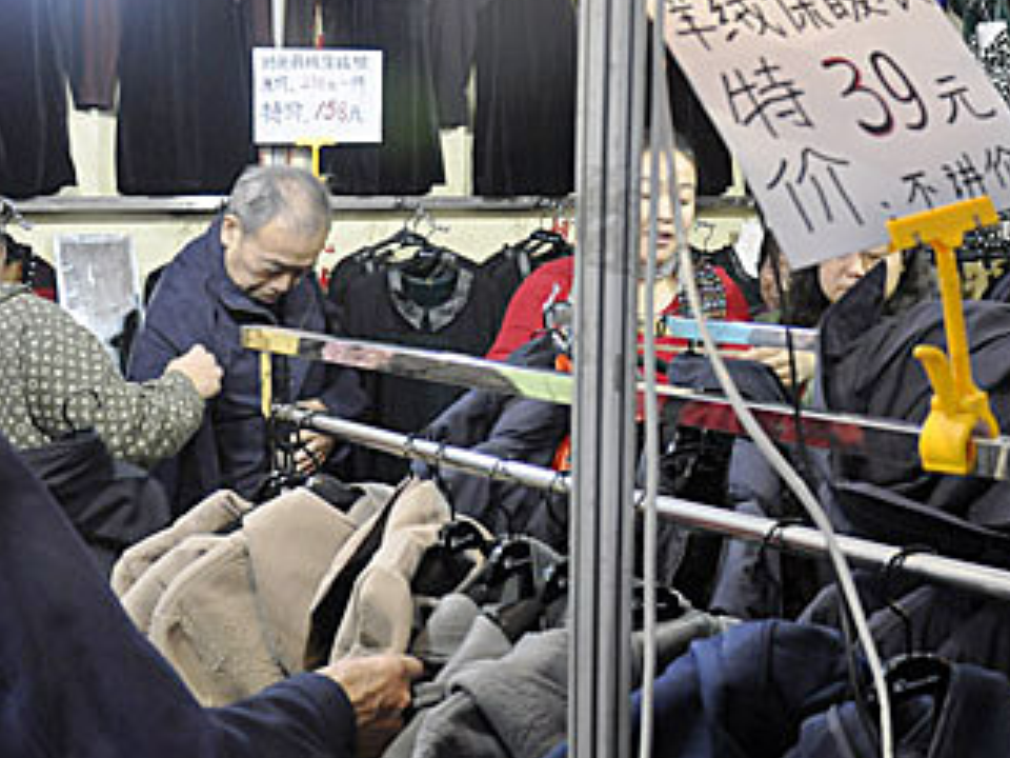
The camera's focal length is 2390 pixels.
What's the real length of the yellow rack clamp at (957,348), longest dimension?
About 0.27 meters.
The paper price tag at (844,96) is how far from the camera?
About 2.24 meters.
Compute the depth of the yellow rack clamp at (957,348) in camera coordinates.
About 2.39 meters.
